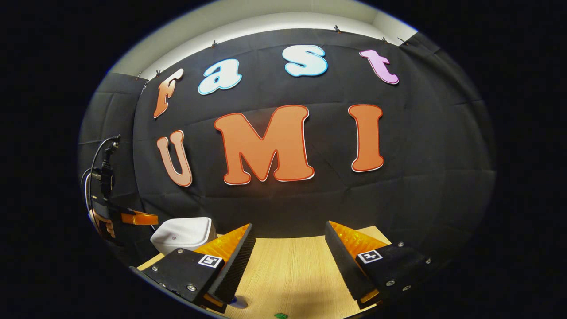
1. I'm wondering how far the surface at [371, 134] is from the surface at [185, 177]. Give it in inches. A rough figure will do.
About 38 in.
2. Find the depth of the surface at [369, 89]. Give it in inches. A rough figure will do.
About 20 in.
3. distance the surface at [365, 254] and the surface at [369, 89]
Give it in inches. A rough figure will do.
About 29 in.
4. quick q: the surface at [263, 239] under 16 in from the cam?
Nope.
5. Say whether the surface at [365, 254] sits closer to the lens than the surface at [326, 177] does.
Yep.
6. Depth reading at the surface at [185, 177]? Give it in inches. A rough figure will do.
About 24 in.
